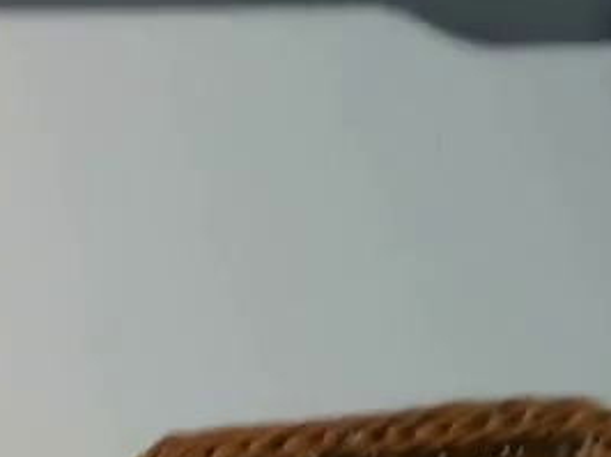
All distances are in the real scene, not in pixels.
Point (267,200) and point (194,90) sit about 7.4 cm from each other.
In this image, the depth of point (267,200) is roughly 62.2 cm.
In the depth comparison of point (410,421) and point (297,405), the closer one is point (410,421).
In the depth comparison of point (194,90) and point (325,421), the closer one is point (325,421).
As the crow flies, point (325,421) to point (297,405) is 8.7 cm.
